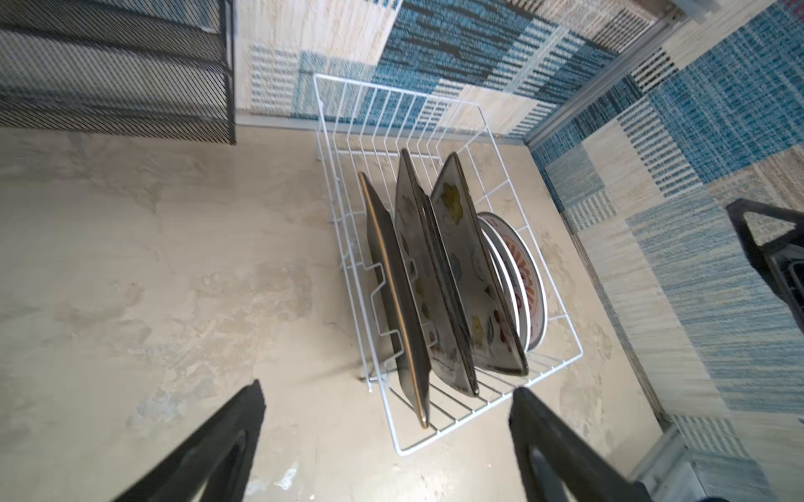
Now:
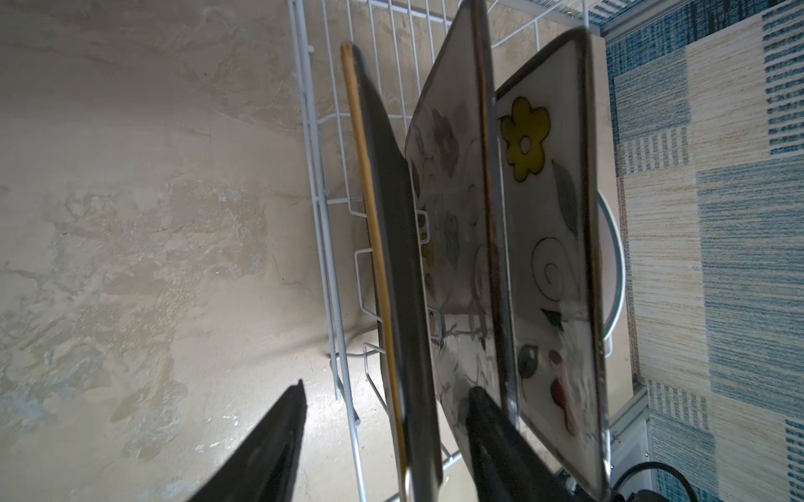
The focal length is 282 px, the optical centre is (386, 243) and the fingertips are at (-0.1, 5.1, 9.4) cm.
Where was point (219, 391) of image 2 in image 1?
[283, 406]
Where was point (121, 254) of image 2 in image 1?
[228, 307]
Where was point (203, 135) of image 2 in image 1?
[273, 234]
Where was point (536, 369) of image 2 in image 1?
[493, 332]
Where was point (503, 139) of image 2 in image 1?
[443, 207]
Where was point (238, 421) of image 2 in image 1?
[296, 431]
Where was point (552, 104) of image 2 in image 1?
[454, 185]
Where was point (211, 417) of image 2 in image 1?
[278, 426]
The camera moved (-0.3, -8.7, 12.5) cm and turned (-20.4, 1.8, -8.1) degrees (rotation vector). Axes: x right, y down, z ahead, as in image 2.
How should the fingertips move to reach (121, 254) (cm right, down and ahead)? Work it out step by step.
Same point in image 1: (228, 307)
Lens distortion: small
Without the rotation = (228, 307) rotated by (20.4, -1.8, 8.1) degrees = (216, 182)
Parallax in x = 216 - 121 = 95 px
Pixels from centre = 216 - 386 = -170 px
Depth = (focal length × move right - pixels from centre × move ahead) / parallax = (282 × (-0.3) - (-170) × 12.5) / 95 = (-84.6 - (-2125)) / 95 = 2040.4 / 95 = 21.5 cm
Right of the camera = (x - centre x) × depth / focal length = (121 - 386) × 21.5 / 282 = -20.2 cm
Down from the camera = (y - centre y) × depth / focal length = (254 - 243) × 21.5 / 282 = 0.8 cm
Offset = (right, down, depth) - fingertips = (-20.2, 0.8, 21.5) - (-0.1, 5.1, 9.4) = (-20.1, -4.3, 12.1) cm
Is that point where the fingertips would close? no
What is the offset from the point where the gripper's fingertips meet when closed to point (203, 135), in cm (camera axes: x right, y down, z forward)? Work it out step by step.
Same point in image 1: (273, 234)
Lens distortion: small
Without the rotation = (273, 234) rotated by (20.4, -1.8, 8.1) degrees = (262, 108)
Parallax in x = 262 - 203 = 59 px
Pixels from centre = 262 - 386 = -124 px
Depth = (focal length × move right - pixels from centre × move ahead) / parallax = (282 × (-0.3) - (-124) × 12.5) / 59 = (-84.6 - (-1550)) / 59 = 1465.4 / 59 = 24.8 cm
Right of the camera ≈ -16.0 cm
Down from the camera ≈ -8.9 cm
Offset = (right, down, depth) - fingertips = (-16.0, -8.9, 24.8) - (-0.1, 5.1, 9.4) = (-15.9, -14.0, 15.4) cm
Is that point where the fingertips would close? no
